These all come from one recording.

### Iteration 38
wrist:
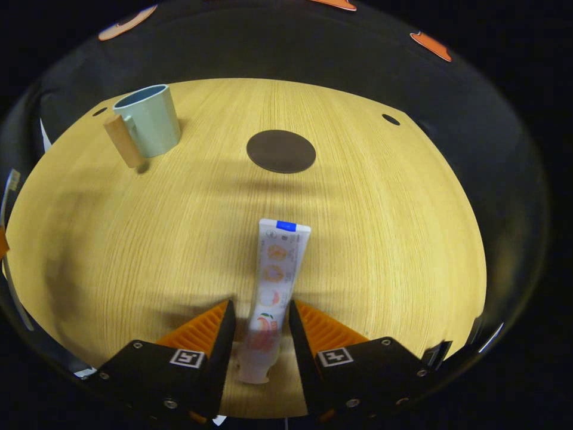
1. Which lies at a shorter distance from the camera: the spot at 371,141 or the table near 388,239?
table near 388,239
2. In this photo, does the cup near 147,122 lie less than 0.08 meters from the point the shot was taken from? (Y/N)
N
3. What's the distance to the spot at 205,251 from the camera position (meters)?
0.158

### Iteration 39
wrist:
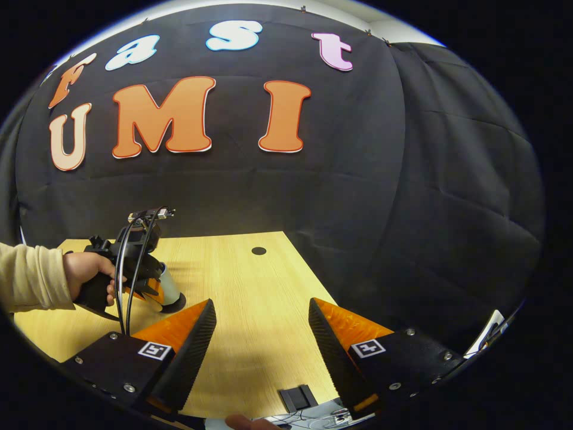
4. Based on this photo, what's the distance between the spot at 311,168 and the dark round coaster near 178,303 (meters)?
0.675
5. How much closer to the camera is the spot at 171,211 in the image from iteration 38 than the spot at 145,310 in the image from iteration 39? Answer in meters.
0.150
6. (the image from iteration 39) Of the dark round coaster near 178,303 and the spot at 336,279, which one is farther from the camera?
spot at 336,279
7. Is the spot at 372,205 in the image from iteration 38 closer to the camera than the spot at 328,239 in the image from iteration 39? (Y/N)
Y
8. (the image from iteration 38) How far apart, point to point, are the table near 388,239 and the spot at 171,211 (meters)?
0.243
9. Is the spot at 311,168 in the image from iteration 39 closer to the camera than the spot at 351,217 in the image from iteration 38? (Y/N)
N
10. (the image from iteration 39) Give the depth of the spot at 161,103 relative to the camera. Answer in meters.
0.424
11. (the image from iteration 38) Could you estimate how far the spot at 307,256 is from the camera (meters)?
0.173
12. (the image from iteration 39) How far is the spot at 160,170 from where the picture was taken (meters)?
0.547
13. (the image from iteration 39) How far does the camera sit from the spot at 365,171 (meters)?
0.727
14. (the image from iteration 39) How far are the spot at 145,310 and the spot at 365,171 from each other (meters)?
0.915
